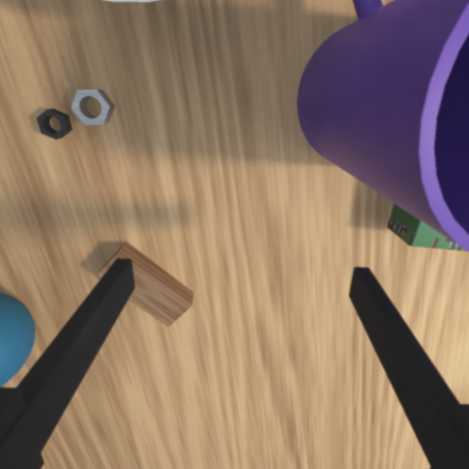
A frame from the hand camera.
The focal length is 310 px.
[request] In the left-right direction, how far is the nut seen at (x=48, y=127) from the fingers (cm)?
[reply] left by 10.0cm
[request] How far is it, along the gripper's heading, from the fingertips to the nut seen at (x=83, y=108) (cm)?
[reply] approx. 5.7cm
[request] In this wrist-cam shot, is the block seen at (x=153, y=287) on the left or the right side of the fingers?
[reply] left
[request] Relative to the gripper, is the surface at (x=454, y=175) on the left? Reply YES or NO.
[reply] NO
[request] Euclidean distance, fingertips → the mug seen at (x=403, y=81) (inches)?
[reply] approx. 3.3in
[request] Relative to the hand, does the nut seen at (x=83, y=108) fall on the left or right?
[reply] left
